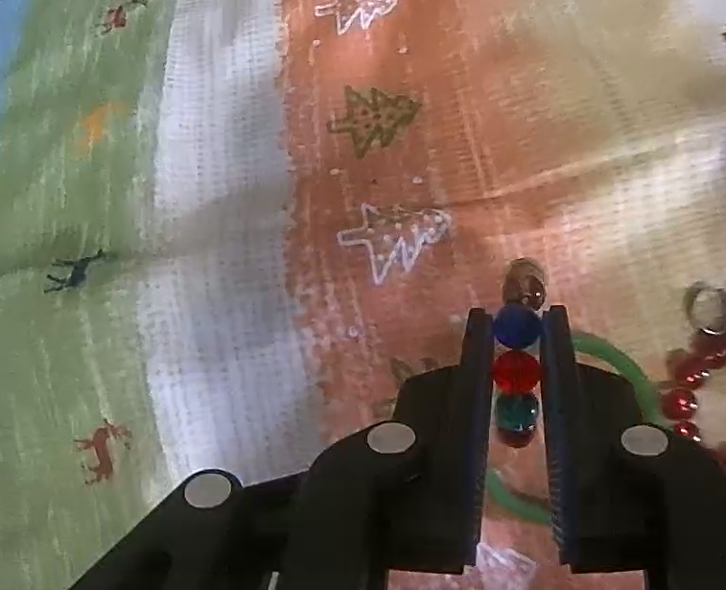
The surface at [447, 312] and the surface at [361, 17] sit about 155 millimetres from each other.
The surface at [213, 4] and the surface at [419, 479] sit about 288 millimetres from each other.
The surface at [362, 177] and the surface at [441, 247] sit about 49 millimetres from each other.
Comparing the surface at [447, 312] and the surface at [213, 4], the smaller distance from the camera belongs to the surface at [447, 312].
Looking at the surface at [361, 17] and the surface at [391, 247], the one further back is the surface at [361, 17].
Along the camera's viewing axis, the surface at [441, 247] is 220 millimetres out.
The depth of the surface at [362, 177] is 244 millimetres.
The distance from the camera to the surface at [419, 479] comes out to 79 millimetres.
